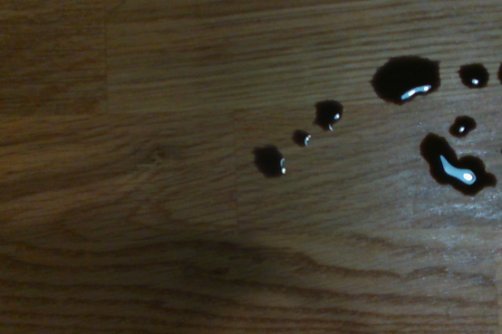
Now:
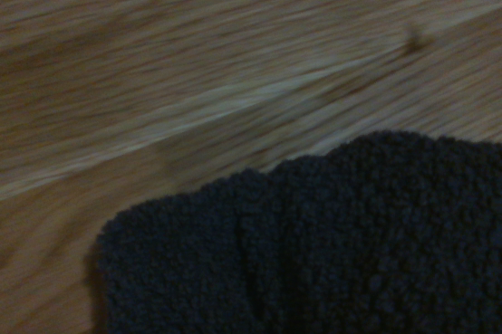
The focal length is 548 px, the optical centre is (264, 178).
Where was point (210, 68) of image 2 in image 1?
out of view
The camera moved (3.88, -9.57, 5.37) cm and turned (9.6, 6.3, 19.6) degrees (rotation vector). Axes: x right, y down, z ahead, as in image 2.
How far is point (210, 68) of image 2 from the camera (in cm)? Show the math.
Same point in image 1: out of view, so can't triangulate
Depth by eye ≈ 18.4 cm
